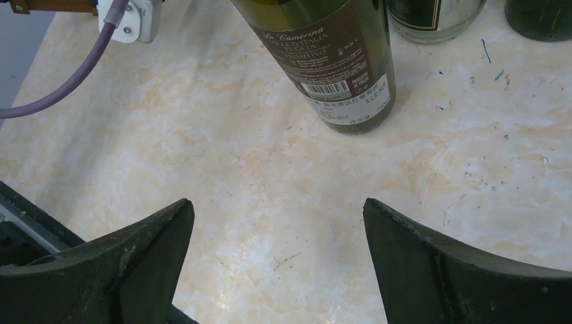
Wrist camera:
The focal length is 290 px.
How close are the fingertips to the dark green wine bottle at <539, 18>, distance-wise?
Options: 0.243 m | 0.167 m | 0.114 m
0.243 m
